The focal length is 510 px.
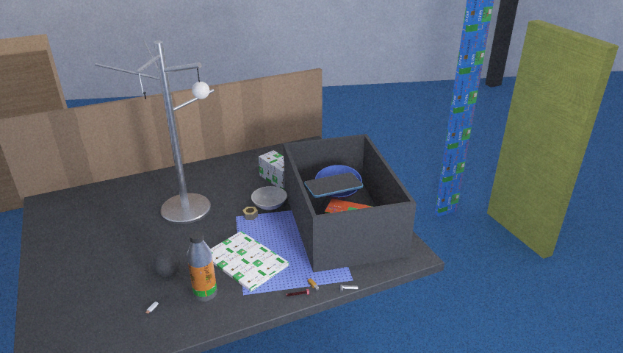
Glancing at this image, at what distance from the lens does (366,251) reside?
1.291m

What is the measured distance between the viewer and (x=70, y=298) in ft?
3.991

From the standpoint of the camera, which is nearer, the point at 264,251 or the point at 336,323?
the point at 264,251

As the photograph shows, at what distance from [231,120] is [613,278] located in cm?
184.7

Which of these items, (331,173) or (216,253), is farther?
(331,173)

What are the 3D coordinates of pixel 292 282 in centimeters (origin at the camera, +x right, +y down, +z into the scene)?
(-4.8, 26.1, 125.6)

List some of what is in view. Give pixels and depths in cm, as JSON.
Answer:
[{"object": "book", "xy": [247, 260], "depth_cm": 131.1}, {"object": "bottle", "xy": [201, 268], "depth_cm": 115.1}, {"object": "phone", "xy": [333, 184], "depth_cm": 141.2}, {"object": "ball", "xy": [200, 90], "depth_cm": 124.6}]

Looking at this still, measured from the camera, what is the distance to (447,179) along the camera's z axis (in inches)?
101.66

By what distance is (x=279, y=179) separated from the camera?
1.593 metres

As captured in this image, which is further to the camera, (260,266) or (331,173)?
(331,173)

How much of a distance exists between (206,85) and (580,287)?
189.2 cm

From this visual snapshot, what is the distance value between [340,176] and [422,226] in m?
1.304

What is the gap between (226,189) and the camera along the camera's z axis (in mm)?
1613

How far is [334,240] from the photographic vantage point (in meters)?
1.248

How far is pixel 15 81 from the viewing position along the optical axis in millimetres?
2474

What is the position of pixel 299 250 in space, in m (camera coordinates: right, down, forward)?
(-0.032, 0.197, 1.359)

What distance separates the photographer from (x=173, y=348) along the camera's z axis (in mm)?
1089

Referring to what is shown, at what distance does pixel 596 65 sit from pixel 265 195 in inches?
53.61
